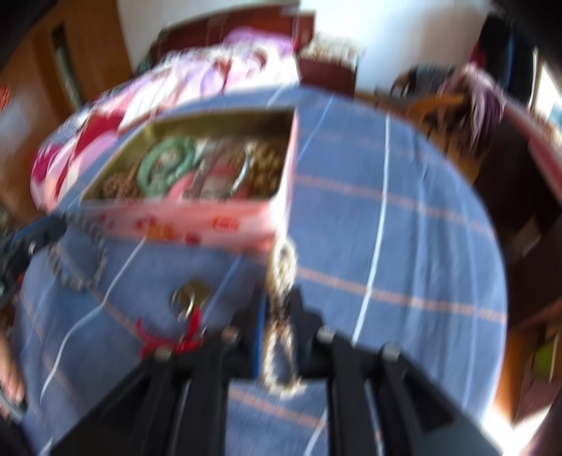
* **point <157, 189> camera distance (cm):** 18
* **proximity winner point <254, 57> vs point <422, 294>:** point <422, 294>
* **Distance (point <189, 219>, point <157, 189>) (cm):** 9
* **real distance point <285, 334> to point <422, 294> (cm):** 10
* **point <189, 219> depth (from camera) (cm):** 13
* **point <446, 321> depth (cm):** 10
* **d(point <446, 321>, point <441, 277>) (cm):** 3
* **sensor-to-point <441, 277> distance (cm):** 12
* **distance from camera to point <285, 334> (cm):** 11
